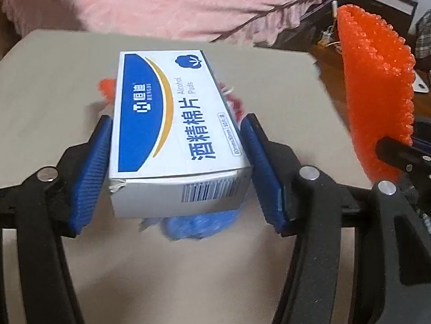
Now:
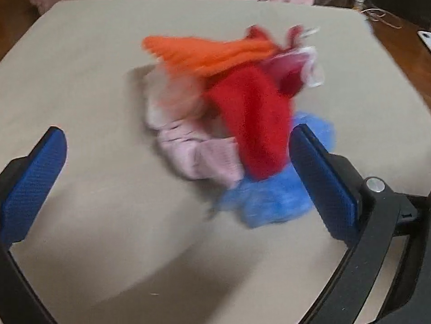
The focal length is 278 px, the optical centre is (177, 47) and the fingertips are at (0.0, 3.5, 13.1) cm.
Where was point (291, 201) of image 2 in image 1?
[205, 221]
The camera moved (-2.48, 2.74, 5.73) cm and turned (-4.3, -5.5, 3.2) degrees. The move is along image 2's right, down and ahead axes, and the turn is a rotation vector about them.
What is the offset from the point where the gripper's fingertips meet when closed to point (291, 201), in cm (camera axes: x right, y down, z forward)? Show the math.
Same point in image 1: (205, 221)
Lens distortion: too large to triangulate
Depth by eye ≈ 15.5 cm
Right of the camera ≈ 7.7 cm
Down from the camera ≈ 10.3 cm
From the fingertips = (right, down, depth) − fingertips = (7.7, 10.3, 15.5) − (0.0, 3.5, 13.1) = (7.7, 6.8, 2.4) cm
Between the fingers? no
